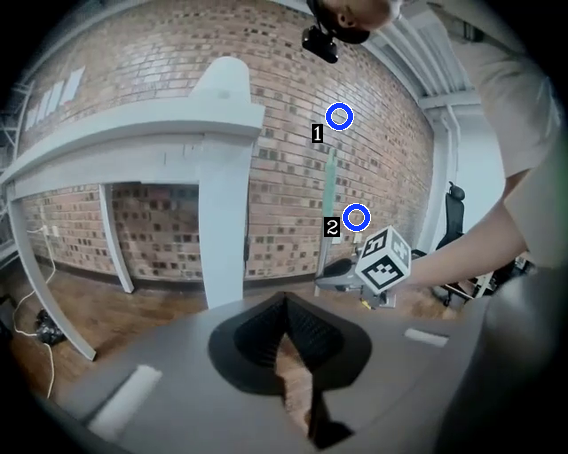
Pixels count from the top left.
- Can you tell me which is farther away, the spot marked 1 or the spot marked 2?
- the spot marked 2
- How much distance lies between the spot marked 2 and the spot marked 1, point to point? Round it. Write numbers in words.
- thirty-one inches
